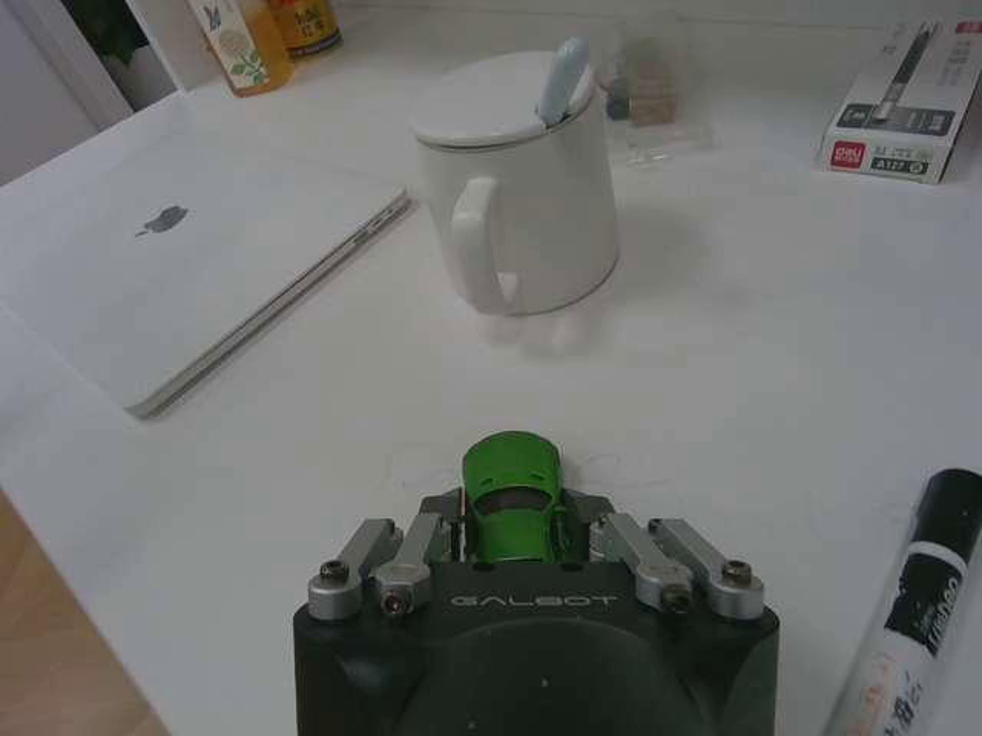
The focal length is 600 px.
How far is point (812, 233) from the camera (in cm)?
29.5
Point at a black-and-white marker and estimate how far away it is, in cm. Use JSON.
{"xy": [919, 600], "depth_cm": 16.8}
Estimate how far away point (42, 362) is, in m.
0.360
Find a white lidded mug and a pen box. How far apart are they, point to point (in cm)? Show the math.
White lidded mug: pixel (514, 184), depth ≈ 24.6 cm
Pen box: pixel (909, 103), depth ≈ 31.2 cm
Offset across the image ≈ 21.9 cm
Depth offset = 31.2 − 24.6 = 6.6 cm
Straight-line distance = √(offset across the image² + depth offset²) = √(21.9² + 6.6²) = 22.9 cm
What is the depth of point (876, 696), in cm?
15.9
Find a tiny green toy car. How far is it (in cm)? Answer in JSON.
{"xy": [514, 497], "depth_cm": 20.2}
